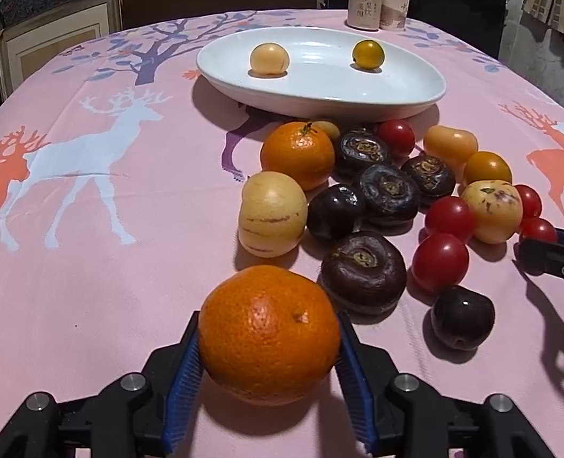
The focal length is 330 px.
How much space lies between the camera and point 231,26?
1.726 feet

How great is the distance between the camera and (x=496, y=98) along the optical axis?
1.162ft

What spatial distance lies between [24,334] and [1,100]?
1.66 metres

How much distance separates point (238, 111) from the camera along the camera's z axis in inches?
11.10

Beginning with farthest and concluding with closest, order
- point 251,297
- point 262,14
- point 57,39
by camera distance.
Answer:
point 57,39 → point 262,14 → point 251,297

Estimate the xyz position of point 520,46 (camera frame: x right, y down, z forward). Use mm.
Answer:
(1296, -988, 1216)

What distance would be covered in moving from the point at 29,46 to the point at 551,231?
1698 mm

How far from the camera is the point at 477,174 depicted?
0.19 meters

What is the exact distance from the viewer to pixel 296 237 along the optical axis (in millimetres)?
158

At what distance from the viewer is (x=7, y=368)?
0.362ft

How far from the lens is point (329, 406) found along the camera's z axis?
11.8 centimetres

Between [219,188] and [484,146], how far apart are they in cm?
24.5

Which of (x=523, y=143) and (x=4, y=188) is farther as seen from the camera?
(x=523, y=143)

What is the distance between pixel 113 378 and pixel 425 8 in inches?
66.25

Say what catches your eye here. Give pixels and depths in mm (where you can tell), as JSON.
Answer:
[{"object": "orange", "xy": [269, 335], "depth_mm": 88}, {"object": "pale yellow fruit", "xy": [268, 59], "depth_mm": 303}, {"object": "white plate", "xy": [408, 93]}, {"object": "small orange-yellow fruit", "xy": [368, 54], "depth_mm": 334}]

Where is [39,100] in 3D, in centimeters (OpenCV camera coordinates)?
(-31.5, -17.3, 32.1)

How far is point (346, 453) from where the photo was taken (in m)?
0.10

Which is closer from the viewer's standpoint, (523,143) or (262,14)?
(523,143)
